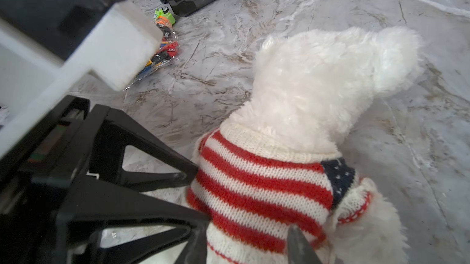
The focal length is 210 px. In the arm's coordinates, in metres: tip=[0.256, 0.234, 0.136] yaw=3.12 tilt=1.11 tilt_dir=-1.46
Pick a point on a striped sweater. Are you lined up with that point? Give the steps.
Striped sweater: pixel (260, 192)
Where the gripper would land if it went straight down: (261, 246)
Error right in the image ~ 0.002 m
Error up in the image ~ 0.028 m
Image right, in the arm's axes = (cos(yaw), sin(yaw)) = (cos(3.12), sin(3.12)) = (-1.000, 0.022)
Image up, in the arm's axes = (-sin(yaw), cos(yaw)) = (-0.022, -1.000)
Move = error right * image right + error up * image up = 0.002 * (-1.000, 0.022) + 0.028 * (-0.022, -1.000) = (-0.003, -0.028) m
Goal = tip + move = (0.256, 0.234) + (-0.003, -0.028) = (0.253, 0.206) m
Distance to move = sqrt((-0.003)**2 + (-0.028)**2) = 0.028 m
Lined up (within 0.02 m)? 0.028 >= 0.02, so no
